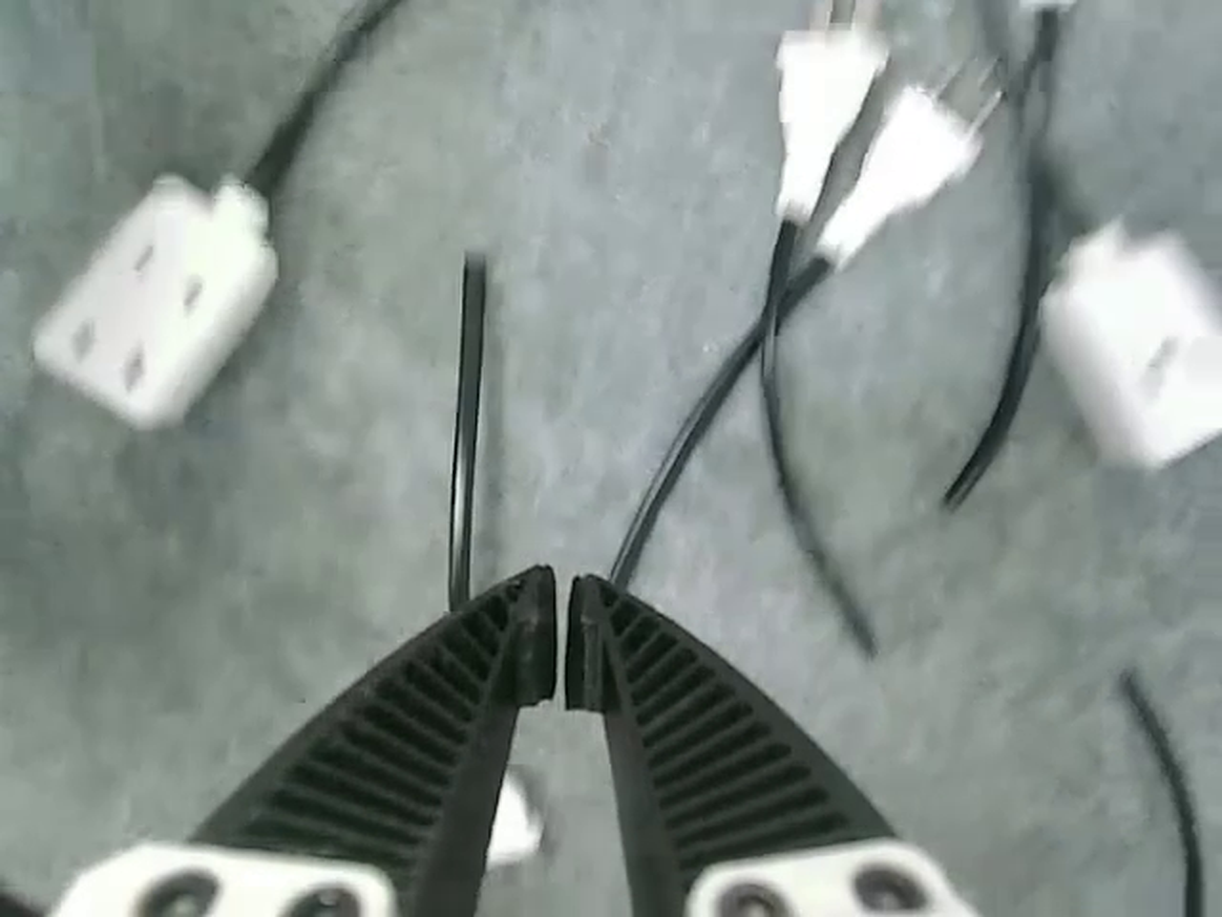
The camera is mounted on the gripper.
Prompt: distance from camera to the socket located at column 157, row 298 in cm? Answer in a sentence.
Response: It's about 20.2 centimeters away.

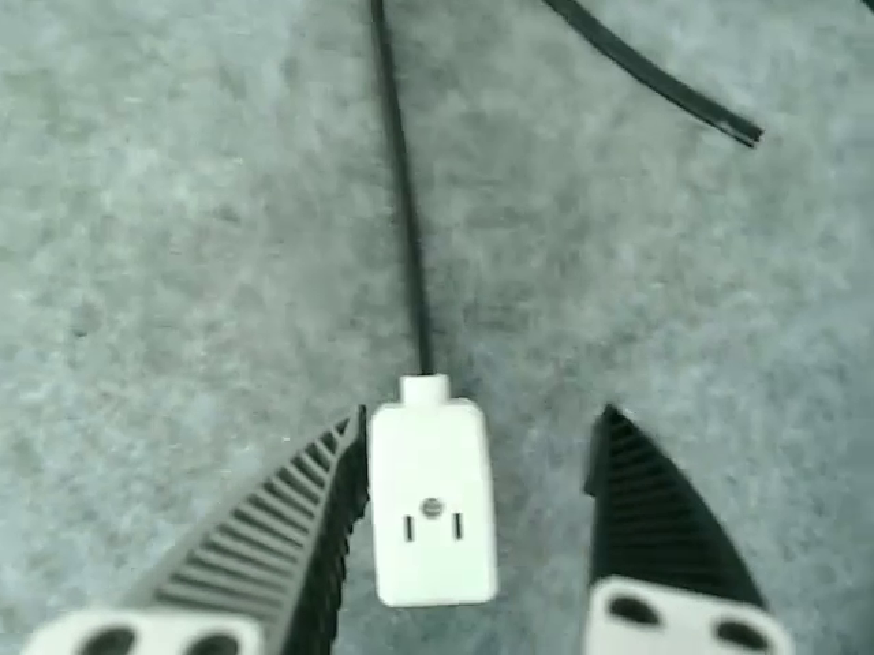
Prompt: distance from camera to the outlet socket located at column 433, row 519 in cm? Answer in a sentence.
Response: It's about 12.1 centimeters away.

